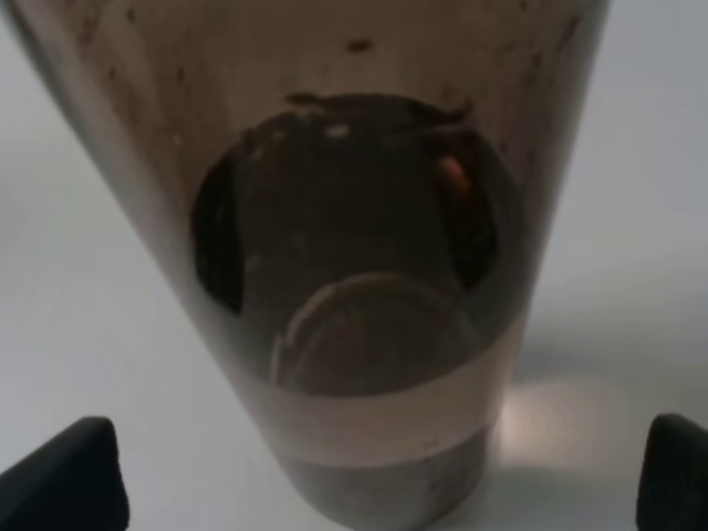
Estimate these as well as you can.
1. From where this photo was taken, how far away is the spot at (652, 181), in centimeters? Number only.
24.0
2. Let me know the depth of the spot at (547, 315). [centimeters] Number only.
21.2
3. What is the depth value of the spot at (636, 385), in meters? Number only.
0.197
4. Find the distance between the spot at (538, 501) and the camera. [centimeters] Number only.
18.1
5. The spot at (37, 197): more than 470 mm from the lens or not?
No
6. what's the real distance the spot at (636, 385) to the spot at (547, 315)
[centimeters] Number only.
3.3
